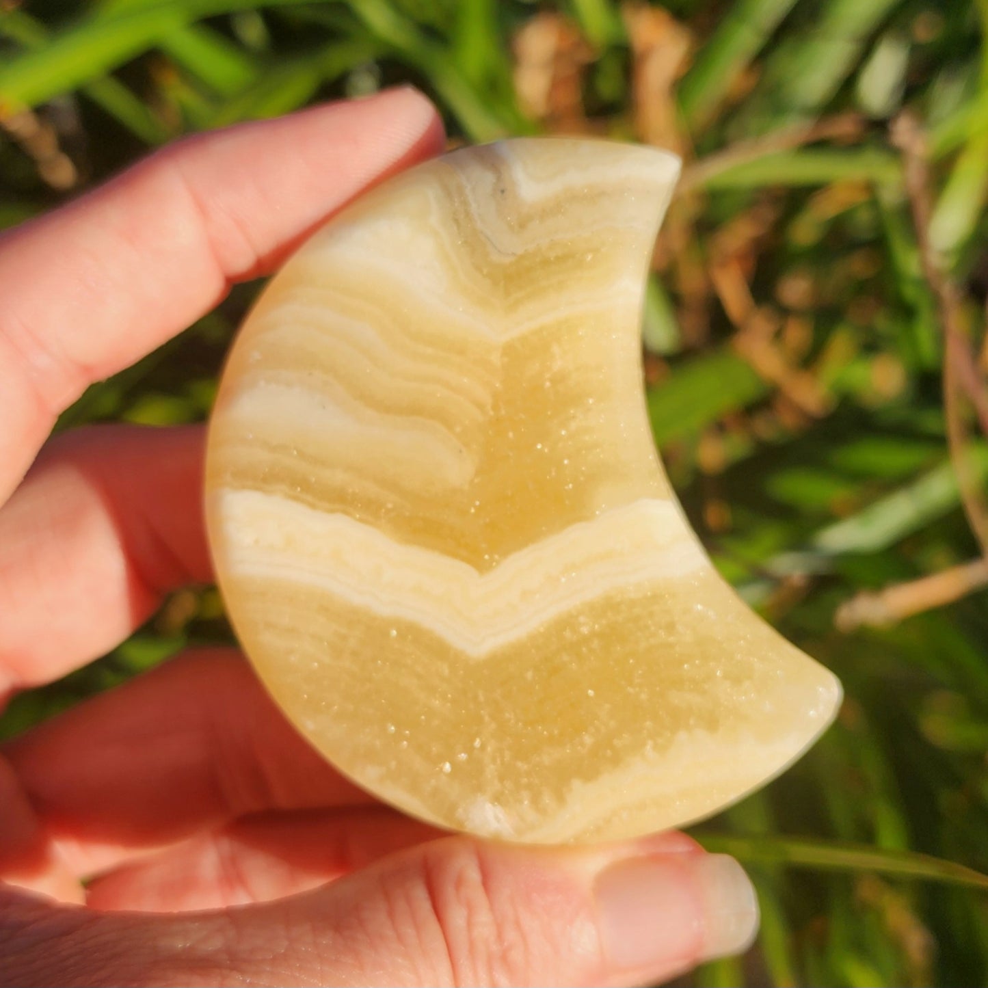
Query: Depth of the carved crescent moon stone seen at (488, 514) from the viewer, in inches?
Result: Roughly 4.8 in.
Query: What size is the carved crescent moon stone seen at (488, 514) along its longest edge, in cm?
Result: 6.1 cm, roughly.
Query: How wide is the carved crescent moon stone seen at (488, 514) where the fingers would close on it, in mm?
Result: I'd estimate 40 mm.
